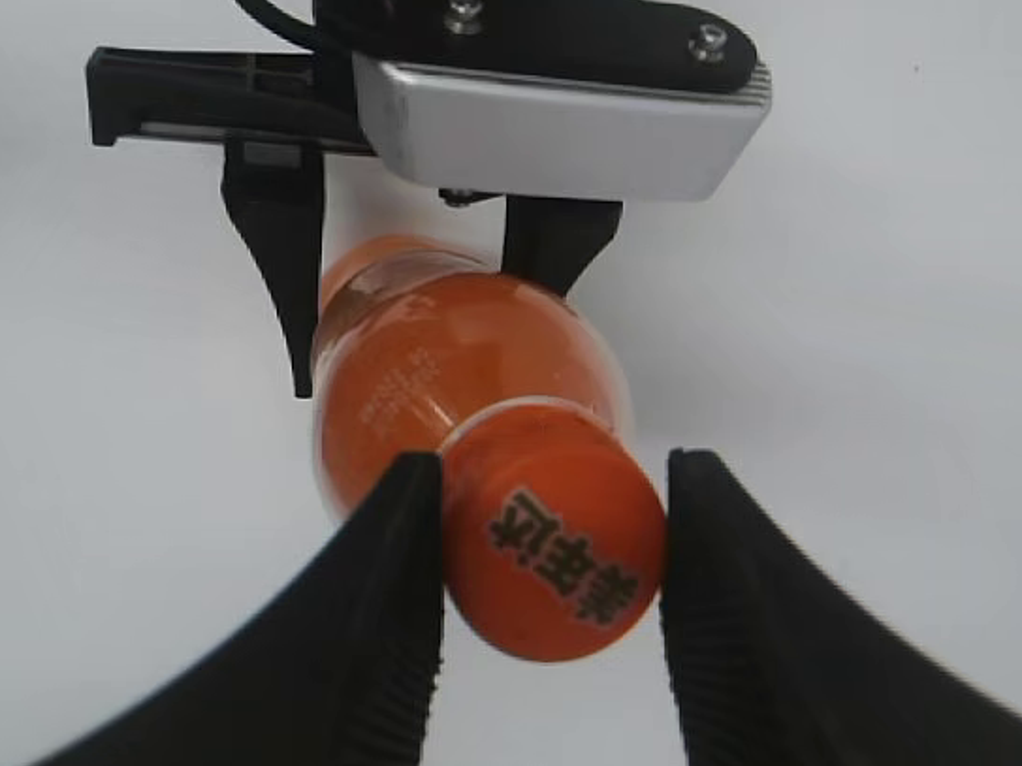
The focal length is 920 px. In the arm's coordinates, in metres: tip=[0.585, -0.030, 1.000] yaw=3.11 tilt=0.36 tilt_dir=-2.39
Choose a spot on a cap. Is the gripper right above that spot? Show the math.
Cap: at (554, 554)
Where the gripper would land: (558, 528)
Gap right in the image ≈ -0.003 m
Gap up in the image ≈ 0.000 m
Image right, in the arm's axes = (cos(yaw), sin(yaw)) = (cos(3.11), sin(3.11)) = (-1.000, 0.032)
Image up, in the arm's axes = (-sin(yaw), cos(yaw)) = (-0.032, -1.000)
Move = gap right * image right + gap up * image up = -0.003 * (-1.000, 0.032) + 0.000 * (-0.032, -1.000) = (0.003, 0.000) m
New position = tip + move = (0.585, -0.030) + (0.003, 0.000) = (0.588, -0.030) m
Distance to move = sqrt(0.003^2 + 0.000^2) = 0.003 m
Lined up (within 0.02 m)? 0.003 < 0.02, so yes
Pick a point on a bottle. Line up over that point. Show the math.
Bottle: at (450, 371)
Where the gripper would land: (558, 528)
Gap right in the image ≈ -0.009 m
Gap up in the image ≈ 0.016 m
Image right, in the arm's axes = (cos(yaw), sin(yaw)) = (cos(3.11), sin(3.11)) = (-1.000, 0.032)
Image up, in the arm's axes = (-sin(yaw), cos(yaw)) = (-0.032, -1.000)
Move = gap right * image right + gap up * image up = -0.009 * (-1.000, 0.032) + 0.016 * (-0.032, -1.000) = (0.008, -0.016) m
New position = tip + move = (0.585, -0.030) + (0.008, -0.016) = (0.593, -0.046) m
Distance to move = sqrt(0.008^2 + (-0.016)^2) = 0.018 m
Lined up before the move (within 0.02 m)? 0.018 < 0.02, so yes
